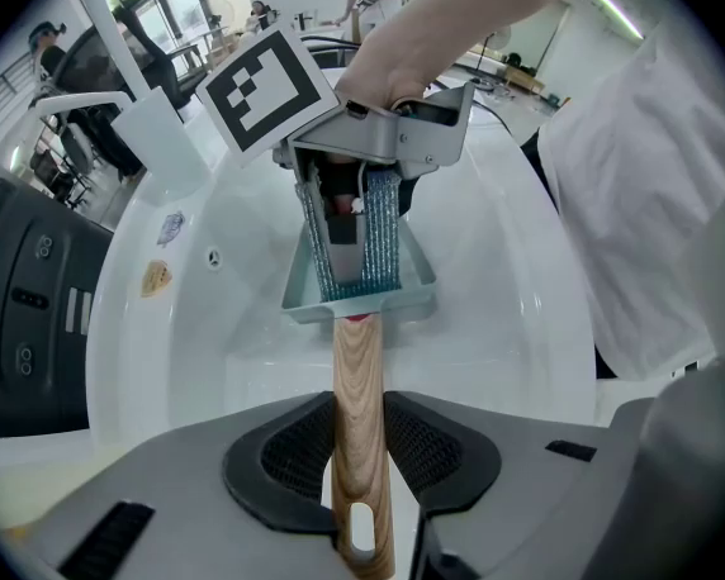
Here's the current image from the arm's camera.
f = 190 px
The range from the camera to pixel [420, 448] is 0.07 m.
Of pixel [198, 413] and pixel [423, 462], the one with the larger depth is pixel [198, 413].
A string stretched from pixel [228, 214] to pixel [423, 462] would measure 0.29 m.
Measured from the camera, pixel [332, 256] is 0.15 m away.
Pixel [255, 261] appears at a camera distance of 0.25 m.
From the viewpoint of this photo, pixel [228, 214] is 0.20 m away.
